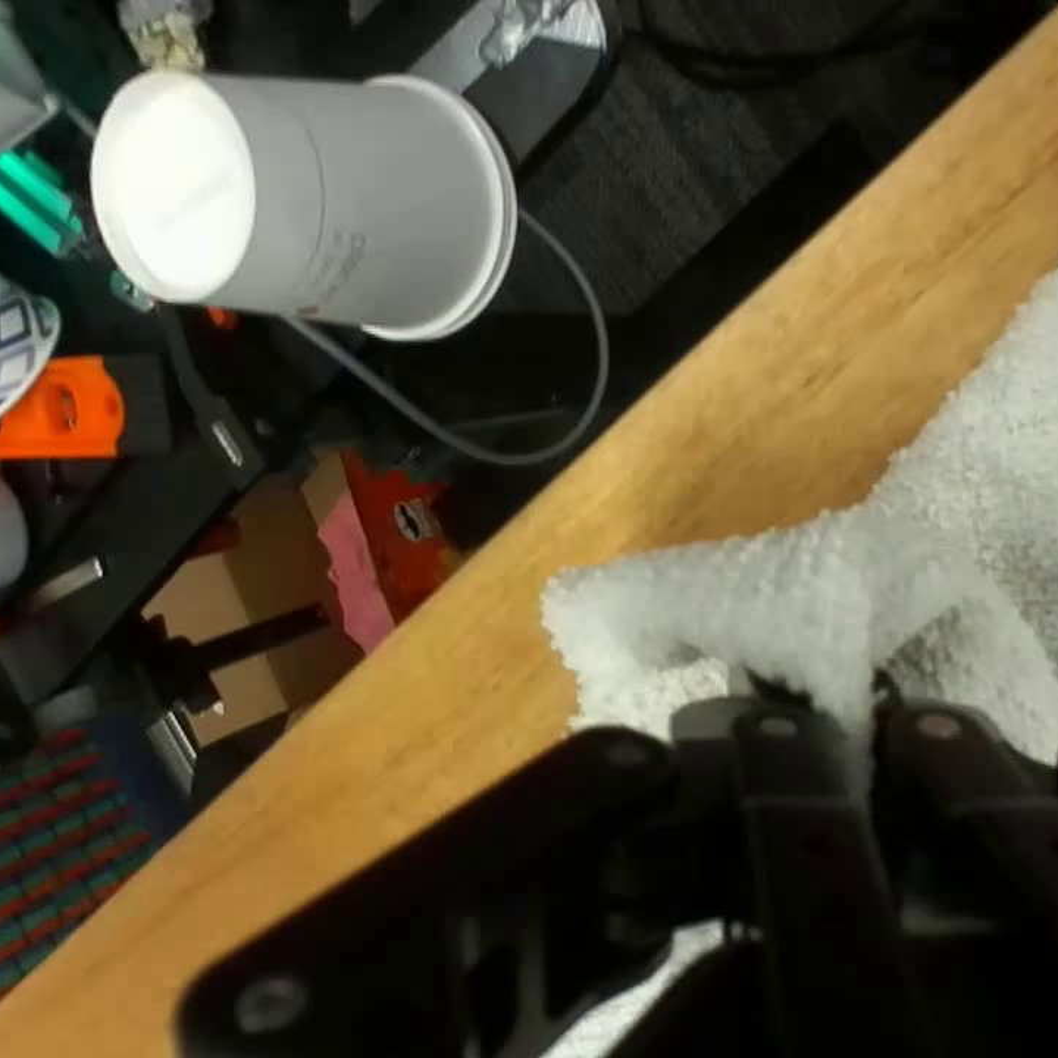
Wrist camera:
Is the white cup more than 100 millimeters in width? (Y/N)

N

How far does the white cup lie from the point of view of this shot (millimeters)?

It's 295 millimeters away.

Quick question, how long is the white cup (millimeters)?

I'd put the white cup at 136 millimeters.

